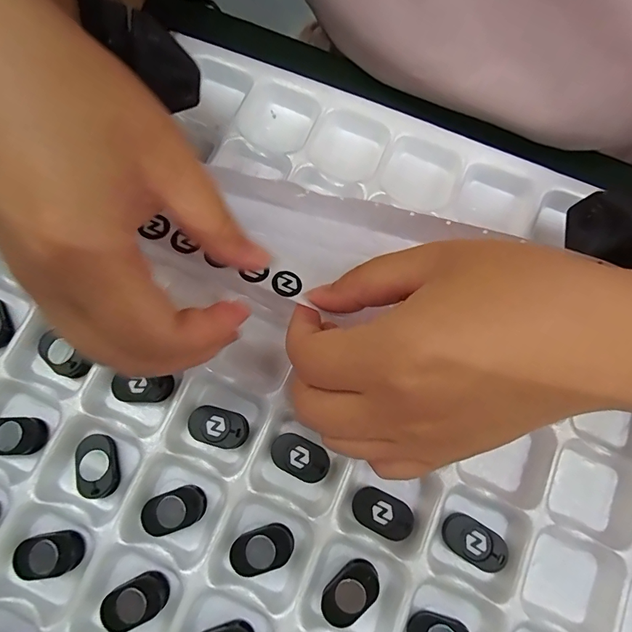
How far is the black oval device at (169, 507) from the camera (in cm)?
19.0
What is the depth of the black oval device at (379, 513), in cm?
19.2
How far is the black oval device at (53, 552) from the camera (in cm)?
18.5
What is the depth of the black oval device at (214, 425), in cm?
20.0
